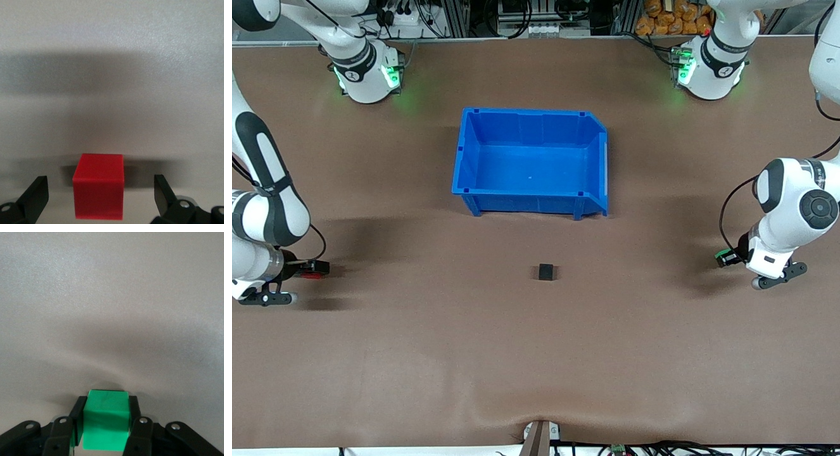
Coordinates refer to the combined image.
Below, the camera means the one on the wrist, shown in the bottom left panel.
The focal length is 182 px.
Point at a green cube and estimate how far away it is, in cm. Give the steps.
Pixel: (105, 426)
Edges: (83, 419), (130, 421)
Size in pixels = sqrt((130 - 83)^2 + (421 - 419)^2) = 47 px
Actual size ≈ 3.4 cm
Distance = focal length * actual size / size in pixels = 182 * 3.4 / 47 = 13.2 cm
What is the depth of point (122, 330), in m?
0.145
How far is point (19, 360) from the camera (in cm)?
14.8
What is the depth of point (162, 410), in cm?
15.8
